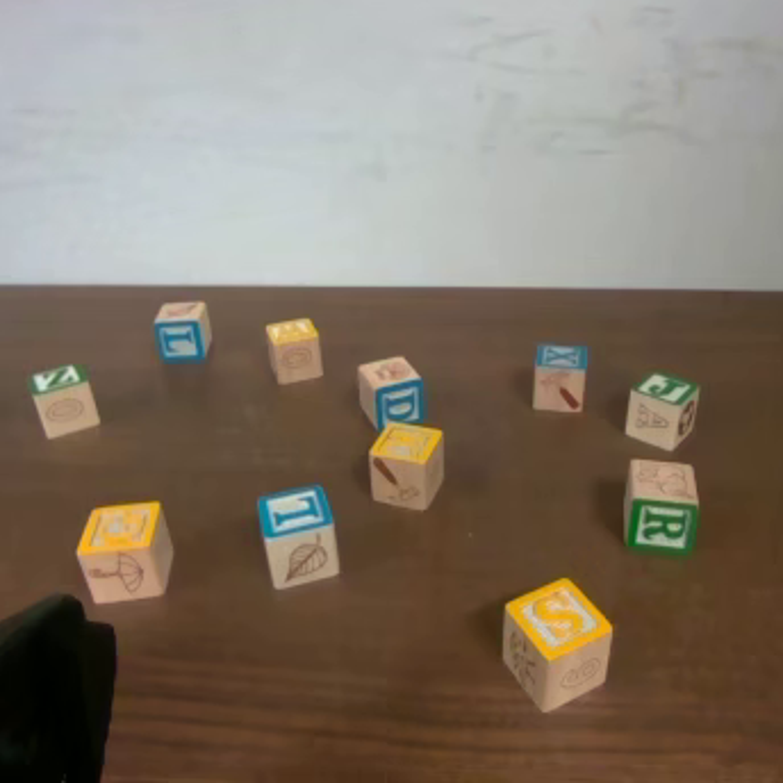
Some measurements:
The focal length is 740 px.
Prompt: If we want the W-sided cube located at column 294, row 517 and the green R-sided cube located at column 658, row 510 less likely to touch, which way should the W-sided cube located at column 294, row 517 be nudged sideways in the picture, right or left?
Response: Left

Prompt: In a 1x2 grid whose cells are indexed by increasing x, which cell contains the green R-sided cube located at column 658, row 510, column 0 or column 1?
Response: Column 1

